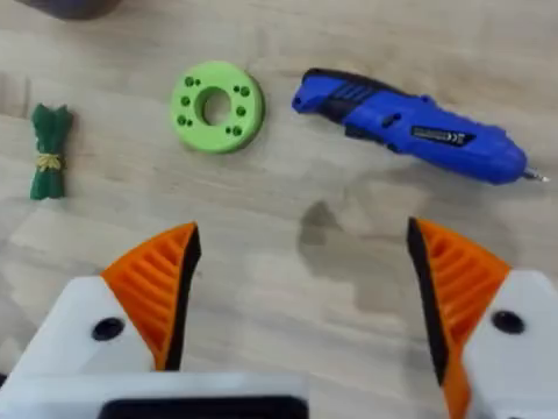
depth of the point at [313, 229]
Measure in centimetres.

approximately 41.3 cm

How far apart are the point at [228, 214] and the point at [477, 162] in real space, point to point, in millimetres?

approximately 235 mm

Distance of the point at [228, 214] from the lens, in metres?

approximately 0.431 m

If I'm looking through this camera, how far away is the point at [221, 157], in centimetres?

approximately 43.0 cm

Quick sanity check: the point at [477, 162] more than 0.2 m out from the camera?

yep

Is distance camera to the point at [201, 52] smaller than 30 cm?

nope

